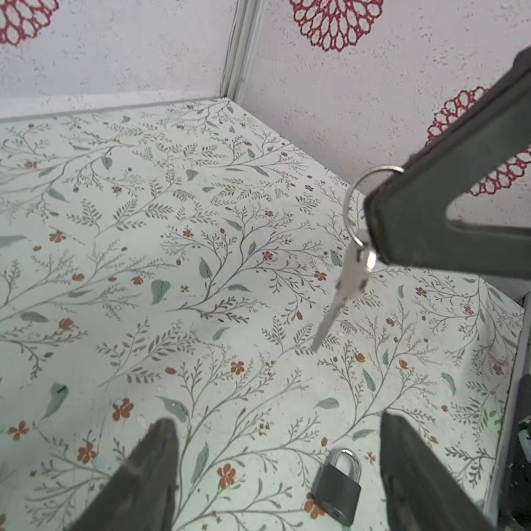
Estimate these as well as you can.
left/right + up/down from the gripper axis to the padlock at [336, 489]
Right: 43 millimeters / down: 220 millimeters.
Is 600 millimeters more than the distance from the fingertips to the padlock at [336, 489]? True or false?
True.
